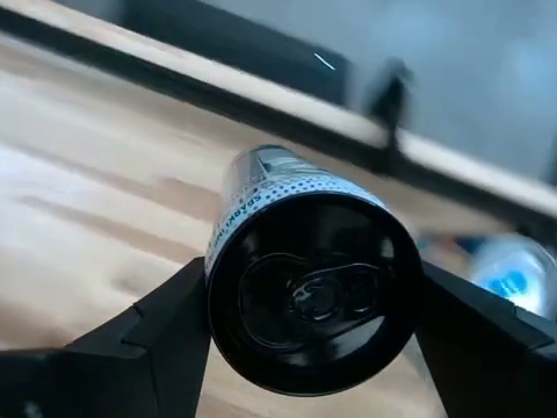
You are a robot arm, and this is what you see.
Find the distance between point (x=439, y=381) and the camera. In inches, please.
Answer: Around 3.4 in.
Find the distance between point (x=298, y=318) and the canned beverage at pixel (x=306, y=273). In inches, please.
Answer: That's roughly 0.5 in.
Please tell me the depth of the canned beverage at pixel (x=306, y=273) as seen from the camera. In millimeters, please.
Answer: 92 mm or so.
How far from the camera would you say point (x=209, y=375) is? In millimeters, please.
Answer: 348 mm.
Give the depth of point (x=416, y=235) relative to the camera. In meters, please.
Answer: It's 0.344 m away.
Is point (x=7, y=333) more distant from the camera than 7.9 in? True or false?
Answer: True.
